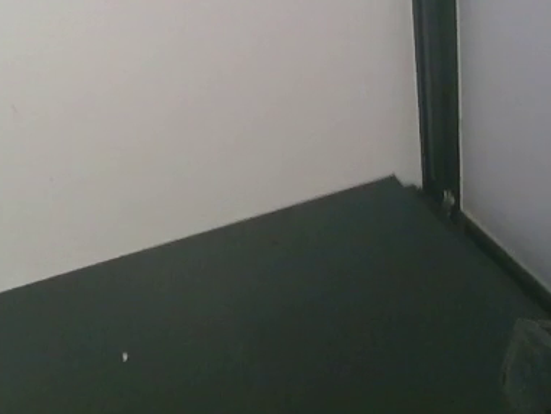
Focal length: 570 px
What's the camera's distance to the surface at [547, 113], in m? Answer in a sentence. The image puts the surface at [547, 113] at a depth of 0.435m.
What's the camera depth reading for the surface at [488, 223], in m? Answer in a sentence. From the viewpoint of this photo, the surface at [488, 223] is 0.577m away.
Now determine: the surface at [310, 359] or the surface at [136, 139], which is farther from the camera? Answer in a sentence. Comparing how far the surface at [310, 359] and the surface at [136, 139] are from the camera, the farther is the surface at [136, 139].
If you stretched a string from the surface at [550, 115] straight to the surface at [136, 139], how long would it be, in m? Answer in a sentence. The direct distance between the surface at [550, 115] and the surface at [136, 139] works out to 0.350m.
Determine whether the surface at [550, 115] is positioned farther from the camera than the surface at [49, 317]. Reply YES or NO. NO.
